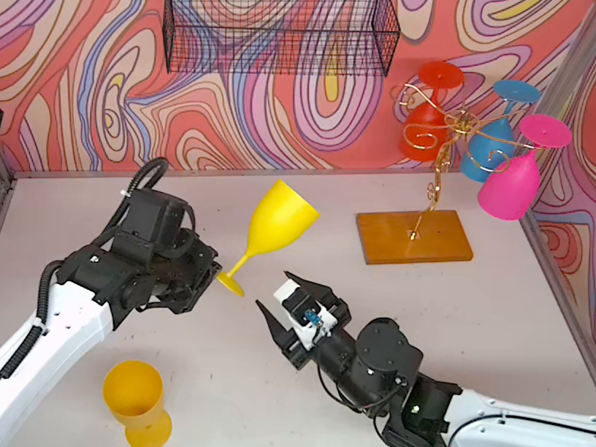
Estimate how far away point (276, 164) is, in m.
1.272
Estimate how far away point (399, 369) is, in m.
0.557
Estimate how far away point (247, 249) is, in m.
0.790
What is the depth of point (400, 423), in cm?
59.0
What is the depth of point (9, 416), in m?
0.443
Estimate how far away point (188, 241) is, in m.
0.710
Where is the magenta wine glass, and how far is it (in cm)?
(499, 197), 93.5 cm
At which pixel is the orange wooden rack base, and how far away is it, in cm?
(418, 236), 110.3 cm
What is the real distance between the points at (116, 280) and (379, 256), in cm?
69.0
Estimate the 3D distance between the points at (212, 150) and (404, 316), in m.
0.560
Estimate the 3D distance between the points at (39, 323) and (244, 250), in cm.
36.8
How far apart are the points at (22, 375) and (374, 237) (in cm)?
81.1
